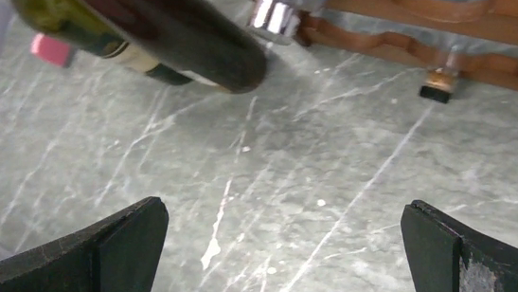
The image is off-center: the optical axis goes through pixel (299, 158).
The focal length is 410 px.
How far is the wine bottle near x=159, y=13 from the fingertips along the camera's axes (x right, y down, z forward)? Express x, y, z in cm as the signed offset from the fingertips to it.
(-10.7, -13.6, 18.2)
